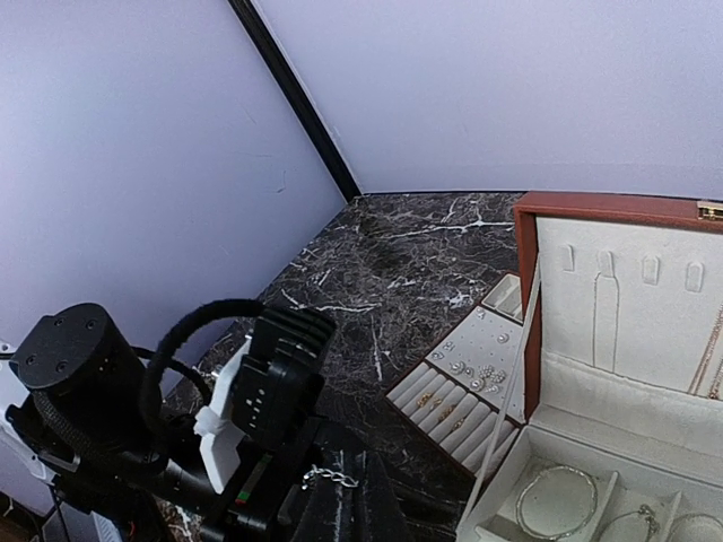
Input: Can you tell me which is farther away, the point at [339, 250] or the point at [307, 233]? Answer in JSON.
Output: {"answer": "point at [307, 233]"}
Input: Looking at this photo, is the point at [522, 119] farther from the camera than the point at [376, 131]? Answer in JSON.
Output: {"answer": false}
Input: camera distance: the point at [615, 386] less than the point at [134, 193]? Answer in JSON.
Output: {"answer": true}
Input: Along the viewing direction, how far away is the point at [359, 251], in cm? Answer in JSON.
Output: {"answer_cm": 68.3}
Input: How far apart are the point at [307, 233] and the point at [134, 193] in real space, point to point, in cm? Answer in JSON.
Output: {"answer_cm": 38.9}
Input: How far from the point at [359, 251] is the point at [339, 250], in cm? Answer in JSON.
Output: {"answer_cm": 5.6}
